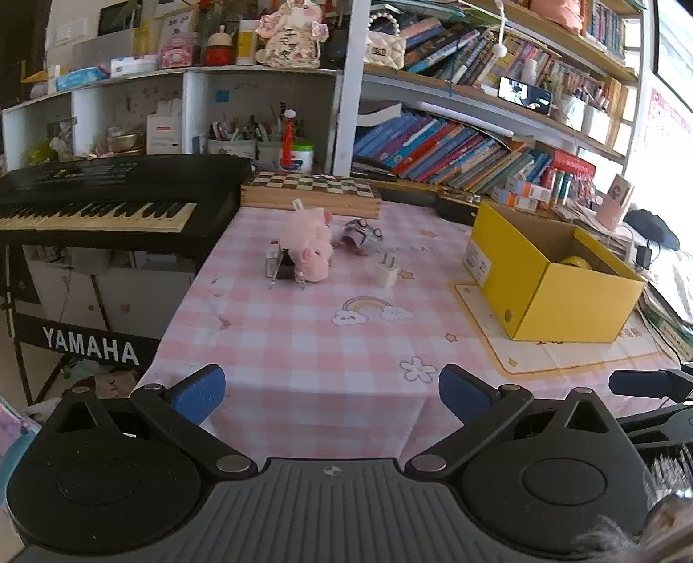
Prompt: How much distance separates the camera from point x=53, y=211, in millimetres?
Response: 508 mm

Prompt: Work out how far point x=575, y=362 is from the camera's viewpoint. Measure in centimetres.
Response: 36.8 cm

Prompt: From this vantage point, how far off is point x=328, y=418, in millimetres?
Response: 308 mm

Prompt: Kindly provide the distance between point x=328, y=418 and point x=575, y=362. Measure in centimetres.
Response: 33.9 cm

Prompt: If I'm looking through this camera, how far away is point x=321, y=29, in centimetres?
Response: 57.4 cm

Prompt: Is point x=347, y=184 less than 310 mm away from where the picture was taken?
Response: No

